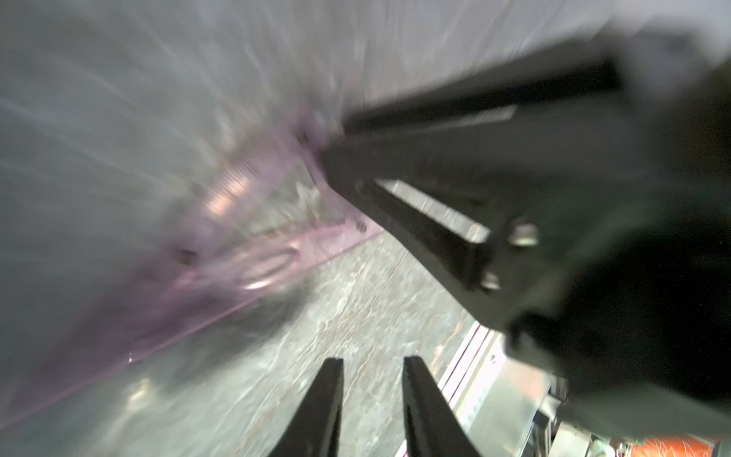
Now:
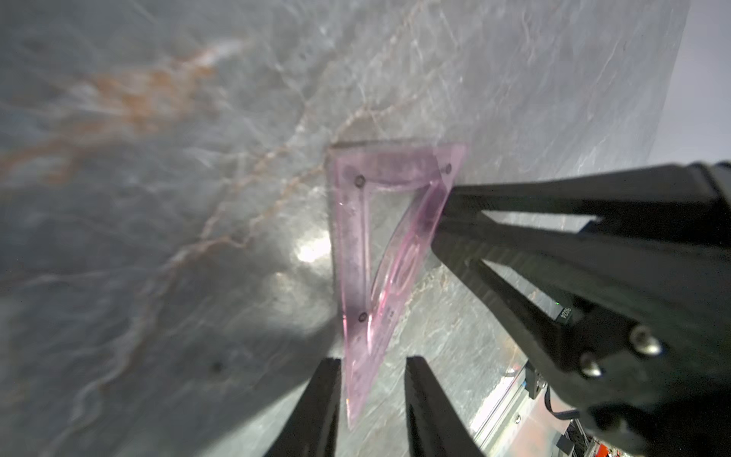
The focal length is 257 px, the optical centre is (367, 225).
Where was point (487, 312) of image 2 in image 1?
[408, 251]
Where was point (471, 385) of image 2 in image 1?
[414, 335]
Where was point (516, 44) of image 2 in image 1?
out of view
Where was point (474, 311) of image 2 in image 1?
[386, 253]
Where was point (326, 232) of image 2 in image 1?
moved
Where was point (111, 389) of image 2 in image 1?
out of view
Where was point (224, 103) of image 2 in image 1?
out of view
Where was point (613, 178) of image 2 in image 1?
moved
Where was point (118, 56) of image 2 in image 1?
out of view
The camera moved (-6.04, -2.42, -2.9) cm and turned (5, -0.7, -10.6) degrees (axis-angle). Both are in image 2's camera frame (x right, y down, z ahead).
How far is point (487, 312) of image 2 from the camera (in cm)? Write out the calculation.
Match in image 1: (408, 251)
Lens distortion: small
Corrected for the turn = (408, 251) rotated by (-5, 0.7, 10.6) degrees = (404, 281)
Parallax in x = 404 - 487 = -83 px
Pixels from centre = 404 - 367 = 37 px
Depth = (focal length * move right - pixels from centre * move ahead) / parallax = (257 * (-6.04) - 37 * (-2.9)) / (-83) = (-1552.28 - (-107.3)) / (-83) = -1444.98 / (-83) = 17.4 cm
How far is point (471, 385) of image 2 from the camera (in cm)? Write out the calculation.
Match in image 1: (414, 335)
Lens distortion: small, but non-square pixels can throw off triangulation
Estimated depth: about 19.2 cm
